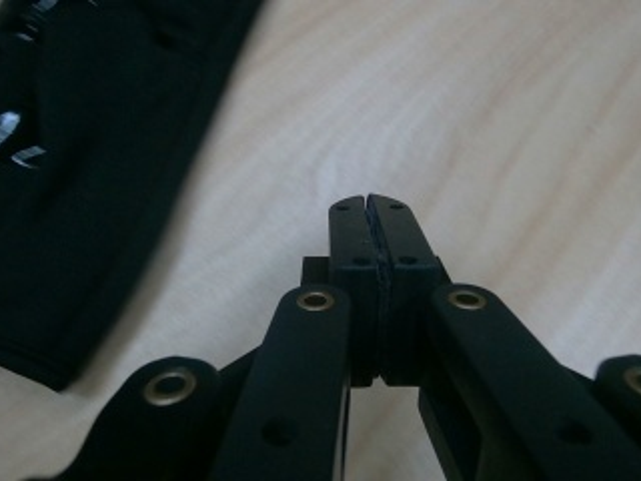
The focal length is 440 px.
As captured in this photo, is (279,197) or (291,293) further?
(279,197)

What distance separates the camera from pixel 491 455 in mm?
54

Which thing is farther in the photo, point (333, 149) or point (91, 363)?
point (333, 149)

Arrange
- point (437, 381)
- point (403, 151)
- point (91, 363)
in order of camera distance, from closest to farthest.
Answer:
point (437, 381) → point (91, 363) → point (403, 151)

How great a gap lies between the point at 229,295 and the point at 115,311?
0.032 metres

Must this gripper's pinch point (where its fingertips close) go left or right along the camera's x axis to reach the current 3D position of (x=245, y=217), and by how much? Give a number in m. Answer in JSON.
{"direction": "left", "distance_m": 0.038}

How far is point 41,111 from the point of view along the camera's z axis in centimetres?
13.7

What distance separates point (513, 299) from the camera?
122 millimetres

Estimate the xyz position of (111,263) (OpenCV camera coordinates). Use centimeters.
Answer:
(-6.0, 0.7, 12.5)

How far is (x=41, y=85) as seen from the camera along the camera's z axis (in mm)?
140

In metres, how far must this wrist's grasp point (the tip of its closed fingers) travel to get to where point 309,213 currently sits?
0.034

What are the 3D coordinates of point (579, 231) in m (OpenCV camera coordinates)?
(0.079, -0.003, 0.129)

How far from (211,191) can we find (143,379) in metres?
0.088

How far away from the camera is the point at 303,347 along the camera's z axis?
0.212 ft

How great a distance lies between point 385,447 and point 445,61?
13.1cm

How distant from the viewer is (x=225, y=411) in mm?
62

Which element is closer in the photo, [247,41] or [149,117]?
[149,117]

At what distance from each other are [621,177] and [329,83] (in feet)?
0.336

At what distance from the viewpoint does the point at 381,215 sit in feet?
0.326

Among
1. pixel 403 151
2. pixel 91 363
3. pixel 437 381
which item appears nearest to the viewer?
pixel 437 381

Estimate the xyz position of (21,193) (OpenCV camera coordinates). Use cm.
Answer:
(-8.8, -1.4, 13.0)

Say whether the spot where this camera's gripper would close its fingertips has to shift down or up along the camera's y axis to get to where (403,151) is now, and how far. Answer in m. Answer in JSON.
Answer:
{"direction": "up", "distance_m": 0.036}

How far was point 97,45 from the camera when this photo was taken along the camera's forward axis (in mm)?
149

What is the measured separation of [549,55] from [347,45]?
76 mm

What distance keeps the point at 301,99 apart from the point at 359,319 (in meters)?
0.096

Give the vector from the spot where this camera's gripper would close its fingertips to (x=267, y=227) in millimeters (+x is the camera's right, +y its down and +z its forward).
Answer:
(-31, -10, 23)

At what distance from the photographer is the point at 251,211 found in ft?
0.453
